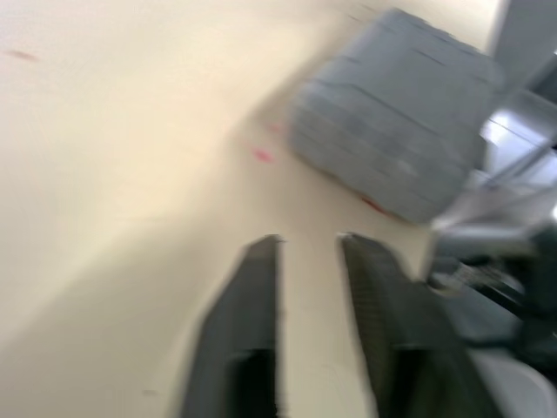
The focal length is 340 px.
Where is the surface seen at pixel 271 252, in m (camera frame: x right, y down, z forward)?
(-0.002, 0.010, 0.083)

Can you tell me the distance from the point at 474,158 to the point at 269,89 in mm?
141

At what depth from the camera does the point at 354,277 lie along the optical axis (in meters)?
0.09

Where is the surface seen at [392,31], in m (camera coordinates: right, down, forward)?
(0.083, -0.131, 0.251)

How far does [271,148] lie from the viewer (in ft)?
0.72

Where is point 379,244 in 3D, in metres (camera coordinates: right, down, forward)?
(0.025, 0.009, 0.087)

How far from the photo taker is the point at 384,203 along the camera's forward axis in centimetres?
20.6

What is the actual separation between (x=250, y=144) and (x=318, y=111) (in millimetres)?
50

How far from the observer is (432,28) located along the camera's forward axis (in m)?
0.27

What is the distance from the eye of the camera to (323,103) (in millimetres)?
191

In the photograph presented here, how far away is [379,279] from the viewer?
6.9cm

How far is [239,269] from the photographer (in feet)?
0.25

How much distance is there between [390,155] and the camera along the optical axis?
18.8 centimetres

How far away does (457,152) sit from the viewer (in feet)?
0.63
